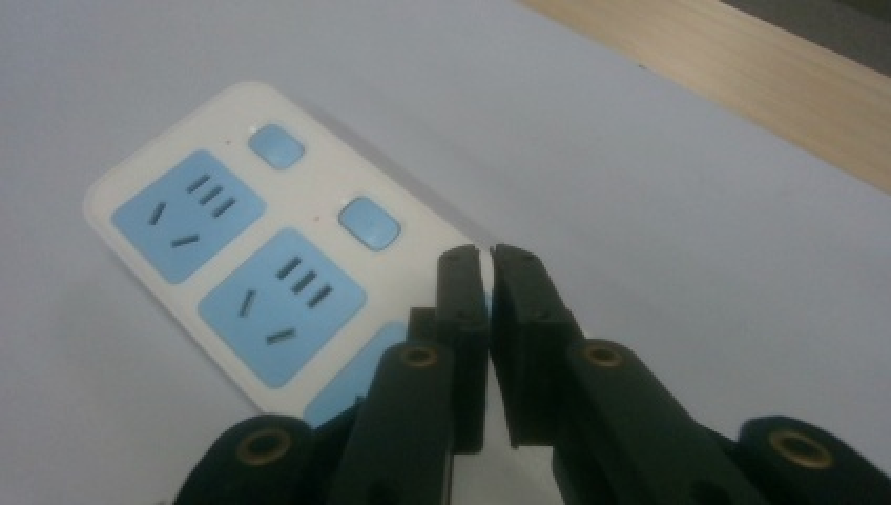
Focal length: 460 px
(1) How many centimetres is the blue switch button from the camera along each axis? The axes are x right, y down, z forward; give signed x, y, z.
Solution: -2.1, -0.9, 13.3
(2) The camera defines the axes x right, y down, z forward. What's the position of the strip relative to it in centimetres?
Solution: -5.3, 0.2, 12.7
